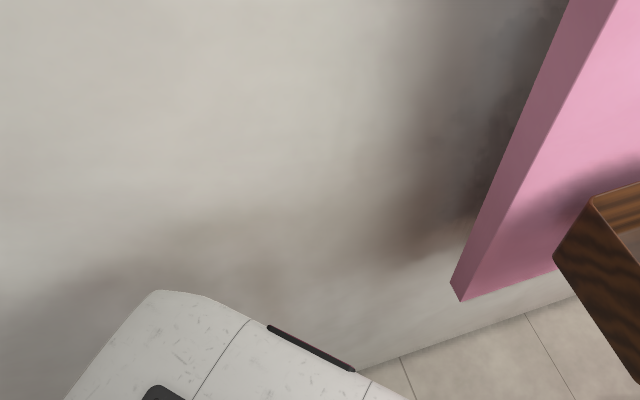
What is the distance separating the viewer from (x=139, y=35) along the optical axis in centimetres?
46.9

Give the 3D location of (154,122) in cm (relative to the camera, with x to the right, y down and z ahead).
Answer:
(-20.3, -9.5, 56.3)

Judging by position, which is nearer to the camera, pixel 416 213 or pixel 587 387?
pixel 416 213

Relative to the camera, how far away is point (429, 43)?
23.56 inches

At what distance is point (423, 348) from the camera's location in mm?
1996

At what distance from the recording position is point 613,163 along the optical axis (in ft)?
2.12

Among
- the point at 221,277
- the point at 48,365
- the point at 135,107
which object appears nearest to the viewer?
the point at 135,107

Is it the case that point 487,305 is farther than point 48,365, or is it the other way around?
point 487,305

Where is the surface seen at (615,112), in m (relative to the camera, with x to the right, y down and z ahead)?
(0.343, -0.102, 0.535)

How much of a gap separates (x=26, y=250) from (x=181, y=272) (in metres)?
0.26

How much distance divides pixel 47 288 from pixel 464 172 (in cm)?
77.5

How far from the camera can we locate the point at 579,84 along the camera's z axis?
46.8cm

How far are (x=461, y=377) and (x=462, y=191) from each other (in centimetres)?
126.5

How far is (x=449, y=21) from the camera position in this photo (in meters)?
0.58

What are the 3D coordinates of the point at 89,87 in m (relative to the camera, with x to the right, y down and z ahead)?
(-0.250, -0.122, 0.498)

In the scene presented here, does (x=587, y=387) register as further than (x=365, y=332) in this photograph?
Yes

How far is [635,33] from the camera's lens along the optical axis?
43.0cm

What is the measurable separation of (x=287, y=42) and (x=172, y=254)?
451 mm

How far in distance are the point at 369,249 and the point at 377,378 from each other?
1115 millimetres

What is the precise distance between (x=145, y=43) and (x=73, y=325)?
66.1cm

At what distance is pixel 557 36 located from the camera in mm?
467

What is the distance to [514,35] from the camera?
0.64 meters

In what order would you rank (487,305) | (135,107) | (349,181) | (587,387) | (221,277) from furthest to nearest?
(587,387) > (487,305) > (221,277) > (349,181) > (135,107)
